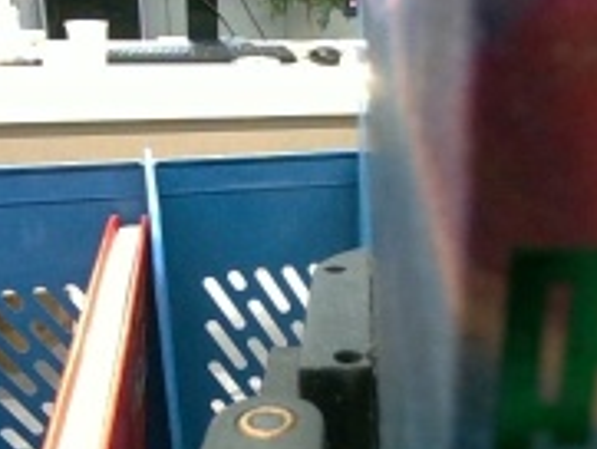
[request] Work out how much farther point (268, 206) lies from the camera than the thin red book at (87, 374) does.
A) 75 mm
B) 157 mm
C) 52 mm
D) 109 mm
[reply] D
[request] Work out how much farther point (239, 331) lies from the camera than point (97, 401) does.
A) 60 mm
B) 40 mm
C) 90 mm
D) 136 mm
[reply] D
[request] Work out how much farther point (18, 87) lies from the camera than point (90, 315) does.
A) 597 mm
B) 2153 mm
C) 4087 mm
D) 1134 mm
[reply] D
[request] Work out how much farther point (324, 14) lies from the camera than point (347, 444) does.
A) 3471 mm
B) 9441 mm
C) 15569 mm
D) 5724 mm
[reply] A
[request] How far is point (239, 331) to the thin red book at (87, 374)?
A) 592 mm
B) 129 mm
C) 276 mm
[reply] B
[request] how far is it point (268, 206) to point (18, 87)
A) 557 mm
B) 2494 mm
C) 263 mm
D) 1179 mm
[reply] D
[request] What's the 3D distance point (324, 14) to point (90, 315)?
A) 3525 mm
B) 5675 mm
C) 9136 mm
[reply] A
